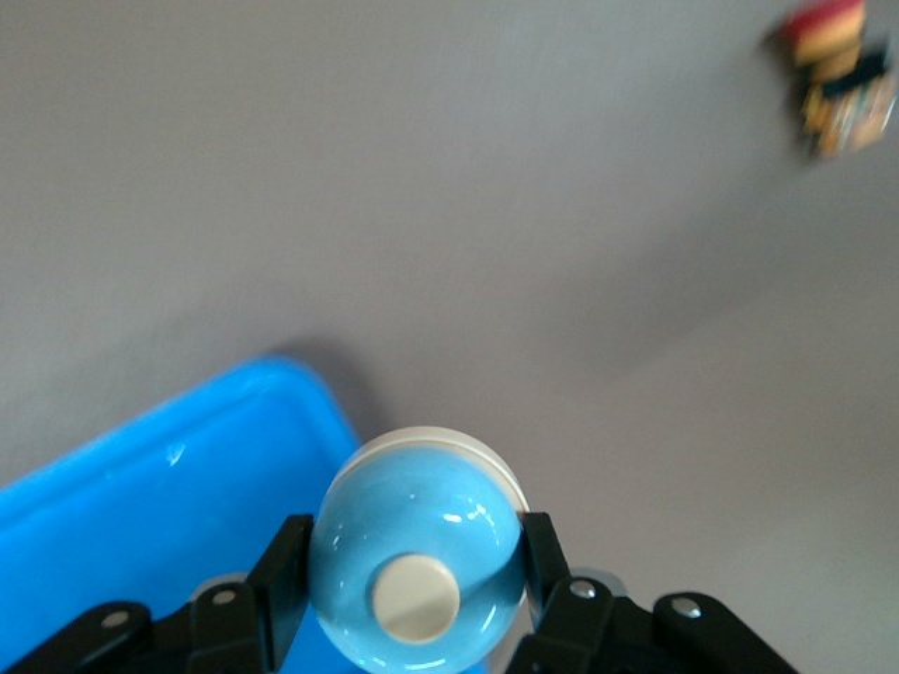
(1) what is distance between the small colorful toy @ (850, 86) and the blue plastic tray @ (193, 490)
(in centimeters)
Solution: 43.5 cm
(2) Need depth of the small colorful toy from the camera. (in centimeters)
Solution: 28.5 cm
